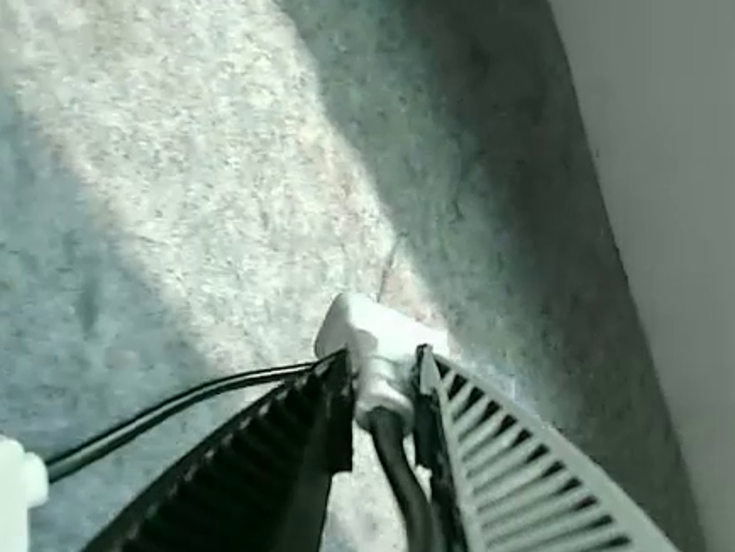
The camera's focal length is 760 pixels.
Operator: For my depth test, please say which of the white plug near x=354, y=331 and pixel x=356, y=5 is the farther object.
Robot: Pixel x=356, y=5 is farther.
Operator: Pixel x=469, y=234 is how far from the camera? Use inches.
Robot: 14.4 inches or so.
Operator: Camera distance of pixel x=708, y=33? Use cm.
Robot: About 30.0 centimeters from the camera.
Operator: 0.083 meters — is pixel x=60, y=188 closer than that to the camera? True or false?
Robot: False.
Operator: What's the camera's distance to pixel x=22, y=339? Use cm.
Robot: Estimated at 19.2 centimeters.
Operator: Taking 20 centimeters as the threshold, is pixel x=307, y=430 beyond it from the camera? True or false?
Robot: False.
